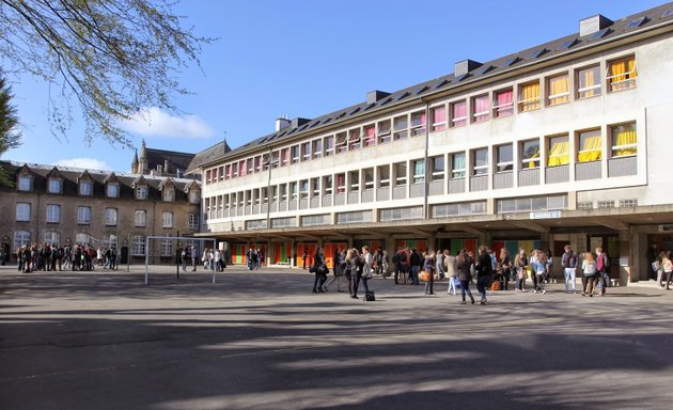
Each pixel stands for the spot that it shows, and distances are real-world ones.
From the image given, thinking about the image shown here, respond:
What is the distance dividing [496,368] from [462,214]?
2852 cm

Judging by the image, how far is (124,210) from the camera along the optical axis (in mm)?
66625

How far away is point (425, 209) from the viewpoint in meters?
37.6

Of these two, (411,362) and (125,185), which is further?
(125,185)

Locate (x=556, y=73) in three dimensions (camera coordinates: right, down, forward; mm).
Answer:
(11391, -6846, 31266)

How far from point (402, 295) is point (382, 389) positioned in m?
14.5

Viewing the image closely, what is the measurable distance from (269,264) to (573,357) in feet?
151

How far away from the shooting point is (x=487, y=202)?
33906 mm

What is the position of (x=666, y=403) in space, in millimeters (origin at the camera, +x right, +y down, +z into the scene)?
(3245, 1951, 5934)

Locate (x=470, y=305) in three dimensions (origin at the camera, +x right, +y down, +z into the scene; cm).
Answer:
(372, 280, 1670)

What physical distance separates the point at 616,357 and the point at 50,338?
8.59m

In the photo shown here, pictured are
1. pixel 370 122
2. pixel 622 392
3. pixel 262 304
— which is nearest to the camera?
pixel 622 392

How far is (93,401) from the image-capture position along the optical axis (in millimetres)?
5758

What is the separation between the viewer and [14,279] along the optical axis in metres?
26.4

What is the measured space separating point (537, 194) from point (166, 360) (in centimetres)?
2684

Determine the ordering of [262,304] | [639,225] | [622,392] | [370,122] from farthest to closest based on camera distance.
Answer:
1. [370,122]
2. [639,225]
3. [262,304]
4. [622,392]

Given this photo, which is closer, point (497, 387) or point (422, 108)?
point (497, 387)

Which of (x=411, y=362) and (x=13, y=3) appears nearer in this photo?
(x=411, y=362)

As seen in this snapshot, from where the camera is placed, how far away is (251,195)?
187 ft

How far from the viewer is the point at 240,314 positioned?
13.9 m

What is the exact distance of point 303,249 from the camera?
48844mm

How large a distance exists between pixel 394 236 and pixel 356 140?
8932 millimetres

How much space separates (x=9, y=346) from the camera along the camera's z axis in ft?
29.2
